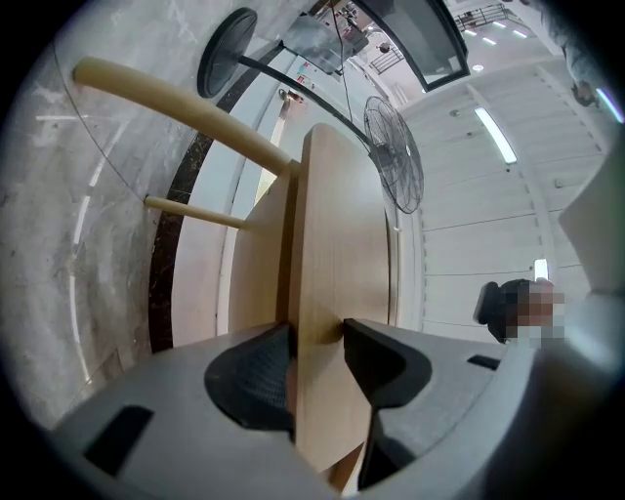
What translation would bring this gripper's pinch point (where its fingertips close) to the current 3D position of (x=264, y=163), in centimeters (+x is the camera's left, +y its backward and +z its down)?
(7.1, -5.8, -16.1)

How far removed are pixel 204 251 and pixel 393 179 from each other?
1155 millimetres

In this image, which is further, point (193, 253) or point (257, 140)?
point (193, 253)

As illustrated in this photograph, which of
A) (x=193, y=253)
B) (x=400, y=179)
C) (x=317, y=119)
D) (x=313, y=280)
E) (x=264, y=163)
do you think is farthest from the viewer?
(x=317, y=119)

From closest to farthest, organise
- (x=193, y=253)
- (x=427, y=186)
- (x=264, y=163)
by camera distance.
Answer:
(x=264, y=163), (x=193, y=253), (x=427, y=186)

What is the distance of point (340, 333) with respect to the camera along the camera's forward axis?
0.337 feet

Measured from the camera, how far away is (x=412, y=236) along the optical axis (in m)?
2.10

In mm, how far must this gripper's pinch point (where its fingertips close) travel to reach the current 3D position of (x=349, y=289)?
29

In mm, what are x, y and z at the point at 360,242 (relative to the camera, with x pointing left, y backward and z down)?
(-42, -126, -4)

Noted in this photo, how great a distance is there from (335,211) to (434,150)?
3.47 m

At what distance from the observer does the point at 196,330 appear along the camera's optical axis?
0.46 meters

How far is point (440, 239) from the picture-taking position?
6.202 feet

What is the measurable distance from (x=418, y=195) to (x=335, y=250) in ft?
3.98

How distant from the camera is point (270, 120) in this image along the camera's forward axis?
76.5 cm

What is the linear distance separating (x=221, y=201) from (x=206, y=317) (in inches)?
19.96

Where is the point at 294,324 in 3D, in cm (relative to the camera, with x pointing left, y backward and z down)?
(1.2, -9.1, 5.1)

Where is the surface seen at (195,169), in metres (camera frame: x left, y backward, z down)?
(0.533, -0.515, -0.357)

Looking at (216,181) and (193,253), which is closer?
(193,253)

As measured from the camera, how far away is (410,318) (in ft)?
6.10

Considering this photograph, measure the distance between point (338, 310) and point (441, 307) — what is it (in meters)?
2.67

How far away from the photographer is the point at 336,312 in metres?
0.10

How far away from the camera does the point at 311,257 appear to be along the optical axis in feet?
0.33

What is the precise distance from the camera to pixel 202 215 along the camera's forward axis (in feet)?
1.23

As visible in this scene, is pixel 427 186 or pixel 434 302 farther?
pixel 427 186

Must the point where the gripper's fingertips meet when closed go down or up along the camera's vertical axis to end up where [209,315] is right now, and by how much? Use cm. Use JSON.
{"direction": "down", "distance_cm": 23.0}

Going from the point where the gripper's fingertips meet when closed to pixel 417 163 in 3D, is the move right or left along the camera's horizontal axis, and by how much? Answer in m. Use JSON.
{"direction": "right", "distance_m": 0.828}

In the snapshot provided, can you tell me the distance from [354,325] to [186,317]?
0.68m
